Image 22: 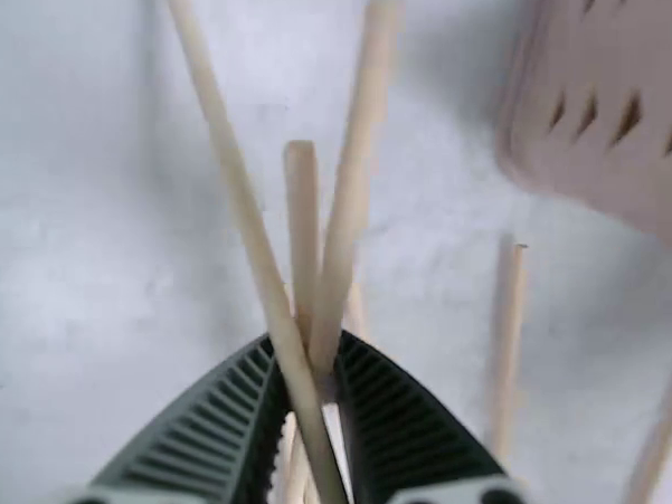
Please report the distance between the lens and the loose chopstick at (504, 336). ~0.183 m
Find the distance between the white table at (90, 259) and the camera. ~0.174 m
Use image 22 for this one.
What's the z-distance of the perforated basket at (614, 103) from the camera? ~0.105 m
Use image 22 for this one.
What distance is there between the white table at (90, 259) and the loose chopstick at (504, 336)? ~0.148 m
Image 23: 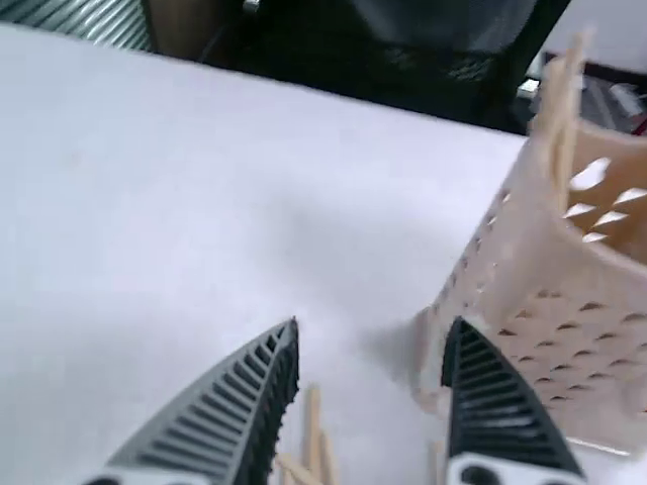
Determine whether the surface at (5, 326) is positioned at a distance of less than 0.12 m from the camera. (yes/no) No
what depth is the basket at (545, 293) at ~0.165 m
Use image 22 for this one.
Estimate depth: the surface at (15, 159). ~0.165 m
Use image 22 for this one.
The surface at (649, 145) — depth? ~0.092 m
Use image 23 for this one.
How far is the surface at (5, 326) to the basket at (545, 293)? ~0.277 m
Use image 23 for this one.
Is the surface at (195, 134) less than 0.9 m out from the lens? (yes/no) Yes
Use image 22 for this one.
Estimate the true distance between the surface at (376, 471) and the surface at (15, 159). ~0.152 m
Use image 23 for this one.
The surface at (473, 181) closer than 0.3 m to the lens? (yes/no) No
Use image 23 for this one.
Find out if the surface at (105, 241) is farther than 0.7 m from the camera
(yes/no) No
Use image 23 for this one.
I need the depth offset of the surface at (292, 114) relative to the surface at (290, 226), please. ~0.088 m
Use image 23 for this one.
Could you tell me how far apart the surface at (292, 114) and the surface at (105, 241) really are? ~0.205 m
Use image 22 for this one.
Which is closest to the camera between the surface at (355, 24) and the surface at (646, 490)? The surface at (355, 24)
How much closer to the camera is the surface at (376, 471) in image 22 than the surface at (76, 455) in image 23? 0.136 m
